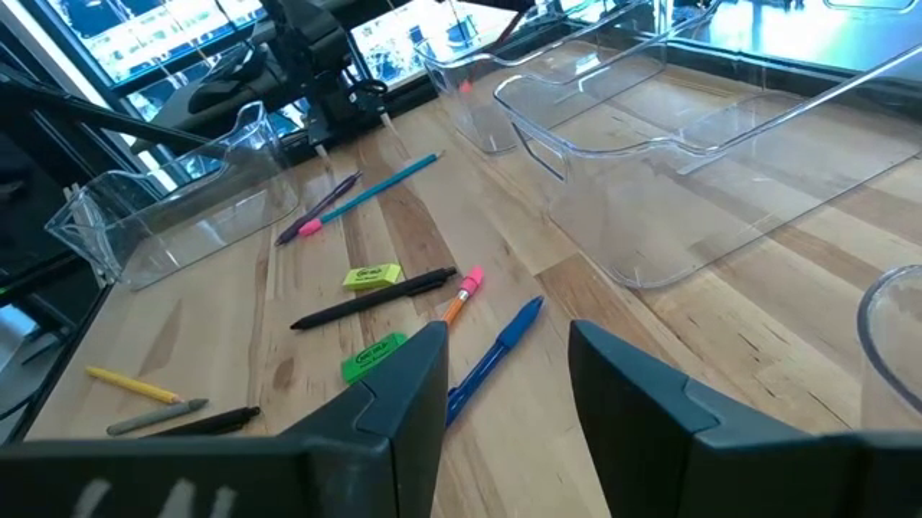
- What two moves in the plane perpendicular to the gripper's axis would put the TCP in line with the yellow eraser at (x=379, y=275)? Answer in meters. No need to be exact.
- left 0.09 m / down 0.09 m
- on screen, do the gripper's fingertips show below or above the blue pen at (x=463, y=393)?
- above
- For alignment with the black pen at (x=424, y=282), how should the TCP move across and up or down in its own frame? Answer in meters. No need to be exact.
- left 0.05 m / down 0.09 m
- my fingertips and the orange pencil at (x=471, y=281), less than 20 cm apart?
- no
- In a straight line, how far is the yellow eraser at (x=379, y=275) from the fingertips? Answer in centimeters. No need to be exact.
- around 30 cm
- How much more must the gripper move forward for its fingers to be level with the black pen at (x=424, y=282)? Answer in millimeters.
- around 240 mm
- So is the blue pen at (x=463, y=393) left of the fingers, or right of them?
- left
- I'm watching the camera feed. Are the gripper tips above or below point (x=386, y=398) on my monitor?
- above
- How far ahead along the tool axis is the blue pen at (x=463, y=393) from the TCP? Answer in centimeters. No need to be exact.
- around 13 cm
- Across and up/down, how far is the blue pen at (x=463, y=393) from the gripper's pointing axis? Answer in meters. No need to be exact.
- left 0.01 m / down 0.11 m
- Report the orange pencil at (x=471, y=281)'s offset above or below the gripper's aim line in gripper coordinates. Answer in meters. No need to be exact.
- down 0.08 m
